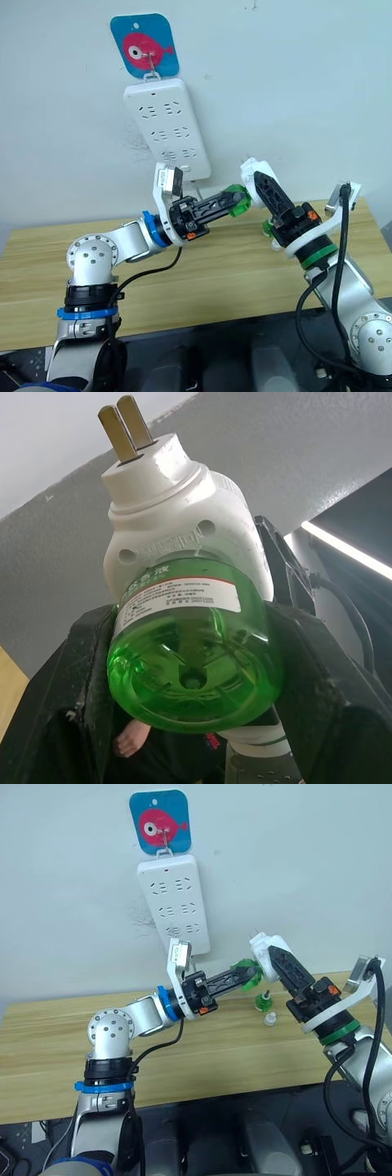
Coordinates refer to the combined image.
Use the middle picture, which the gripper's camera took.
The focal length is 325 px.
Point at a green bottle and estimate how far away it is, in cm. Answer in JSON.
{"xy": [191, 662], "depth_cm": 7.4}
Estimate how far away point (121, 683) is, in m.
0.08
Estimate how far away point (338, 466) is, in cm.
71.4
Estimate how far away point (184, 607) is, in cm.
7.1
